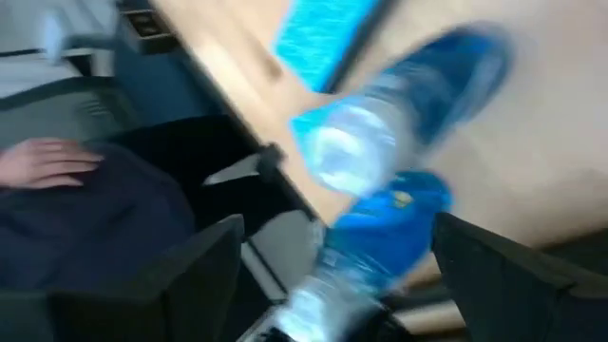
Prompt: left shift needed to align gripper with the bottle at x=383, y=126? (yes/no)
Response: No

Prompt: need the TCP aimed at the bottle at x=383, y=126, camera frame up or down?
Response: Go up.

